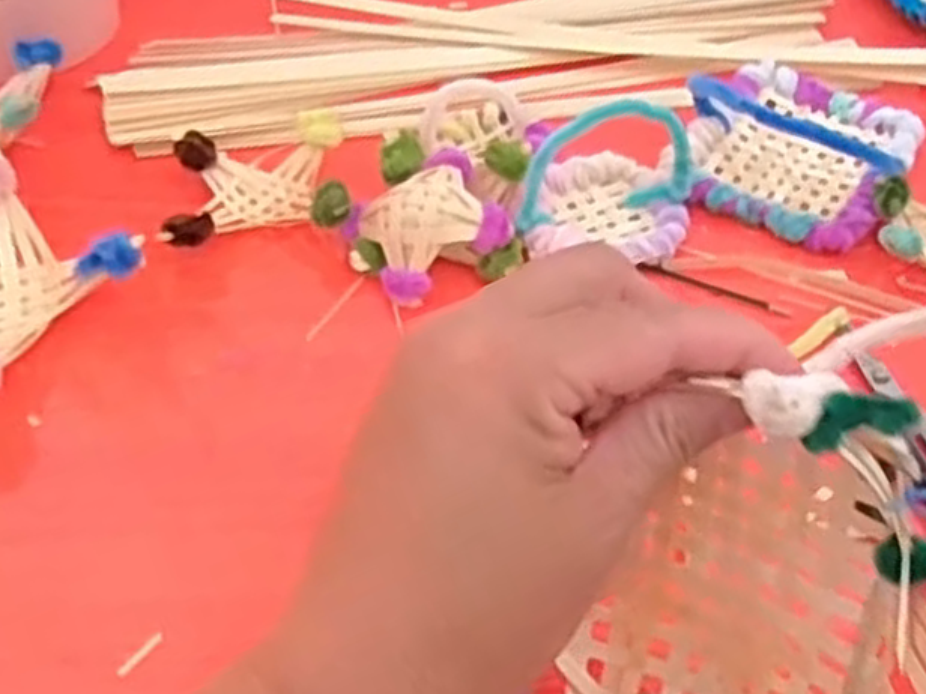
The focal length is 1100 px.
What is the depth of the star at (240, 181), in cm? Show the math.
Edge pixels: (172, 153), (342, 127)
Actual span ≈ 6.8 cm
Span in pixels = √((342 - 172)² + (153 - 127)²) = 172 px
Depth = focal length × actual span / span in pixels = 1100 × 6.8 / 172 = 43.5 cm
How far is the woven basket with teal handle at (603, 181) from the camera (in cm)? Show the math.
Edge pixels: (522, 181), (693, 181)
Actual span ≈ 6.7 cm
Span in pixels = 693 - 522 = 171 px
Depth = focal length × actual span / span in pixels = 1100 × 6.7 / 171 = 43.1 cm
